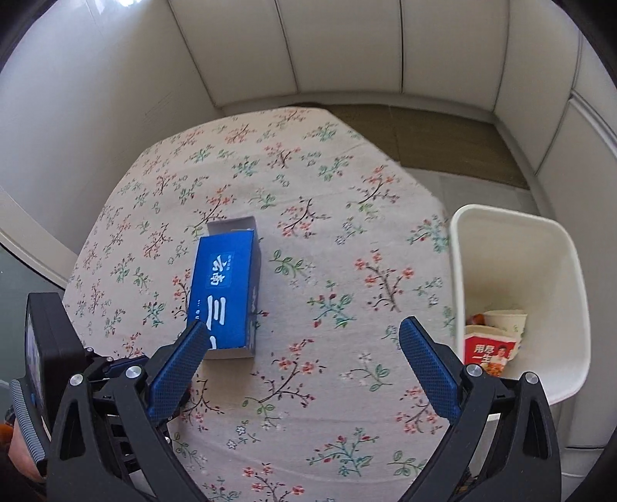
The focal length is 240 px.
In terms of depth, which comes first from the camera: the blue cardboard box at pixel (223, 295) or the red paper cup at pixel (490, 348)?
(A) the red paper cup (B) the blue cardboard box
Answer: (B)
